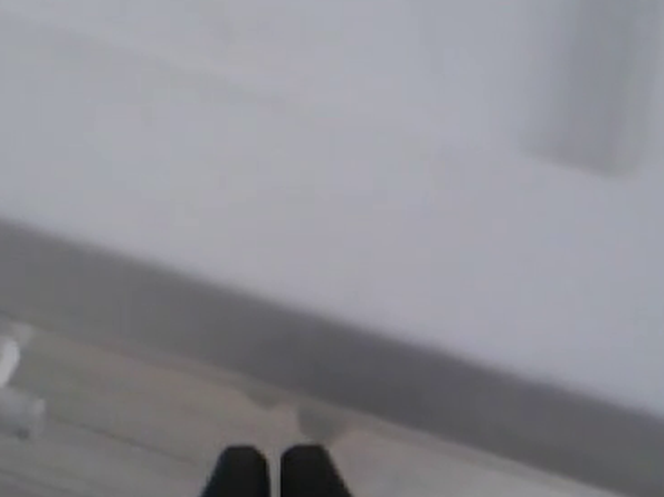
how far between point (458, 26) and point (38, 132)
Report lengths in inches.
1.6 inches.

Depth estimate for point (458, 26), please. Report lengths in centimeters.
8.9 centimeters.

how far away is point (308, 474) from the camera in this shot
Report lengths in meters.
0.105 meters.

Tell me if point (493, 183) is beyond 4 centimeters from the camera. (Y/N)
Y.

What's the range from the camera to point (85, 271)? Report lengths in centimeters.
7.5 centimeters.

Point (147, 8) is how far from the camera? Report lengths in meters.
0.086 meters.

